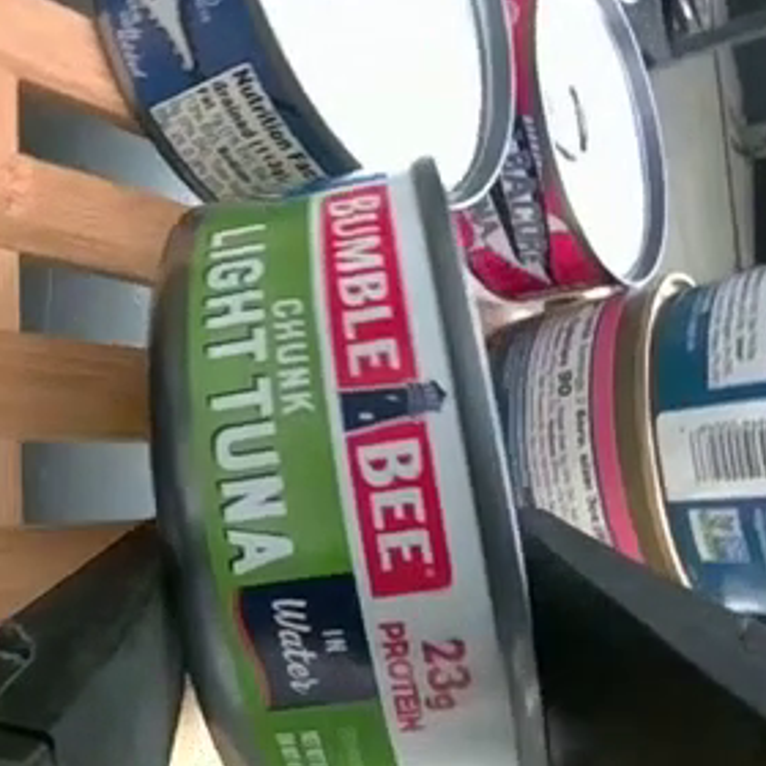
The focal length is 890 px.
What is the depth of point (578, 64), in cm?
21.6
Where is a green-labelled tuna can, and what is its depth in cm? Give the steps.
Pixel: (343, 493)
Edges: (166, 539), (505, 480)
Size in the image = sqrt((505 - 166)^2 + (539 - 480)^2) = 344 px
Physical size ≈ 3.3 cm
Depth = focal length * physical size / size in the image = 890 * 3.3 / 344 = 8.5 cm
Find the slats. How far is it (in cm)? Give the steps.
Pixel: (1, 384)
Edges: (19, 439), (25, 336)
Size in the image = sqrt((25 - 19)^2 + (439 - 336)^2) = 103 px
Physical size ≈ 1.5 cm
Depth = focal length * physical size / size in the image = 890 * 1.5 / 103 = 13.0 cm
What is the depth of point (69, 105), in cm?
14.1
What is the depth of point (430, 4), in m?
0.166
